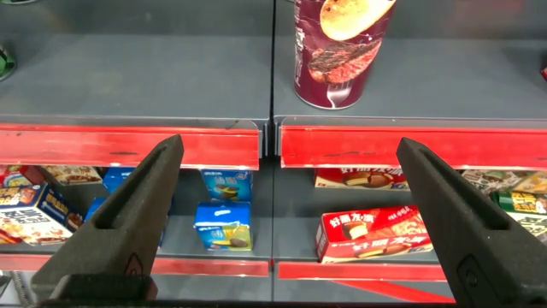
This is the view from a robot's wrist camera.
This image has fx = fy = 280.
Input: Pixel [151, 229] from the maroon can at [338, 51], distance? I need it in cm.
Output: That's roughly 18.1 cm.
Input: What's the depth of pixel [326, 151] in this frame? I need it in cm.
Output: It's about 25.4 cm away.
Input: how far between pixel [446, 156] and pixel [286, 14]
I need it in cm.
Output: Close to 25.2 cm.
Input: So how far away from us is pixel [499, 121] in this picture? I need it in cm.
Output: About 24.9 cm.
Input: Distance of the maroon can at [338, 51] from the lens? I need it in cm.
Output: Its depth is about 21.1 cm.
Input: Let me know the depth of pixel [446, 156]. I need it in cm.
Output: The camera is 25.3 cm from pixel [446, 156].
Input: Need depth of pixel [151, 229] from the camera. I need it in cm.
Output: 9.0 cm from the camera.
